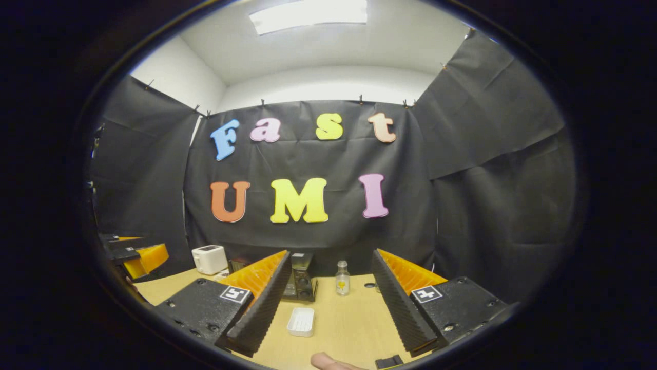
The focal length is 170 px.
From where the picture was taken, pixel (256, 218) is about 0.959 m away.
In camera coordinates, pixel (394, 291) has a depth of 0.084 m.
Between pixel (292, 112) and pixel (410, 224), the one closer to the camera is pixel (410, 224).
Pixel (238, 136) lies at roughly 1.098 m from the camera.
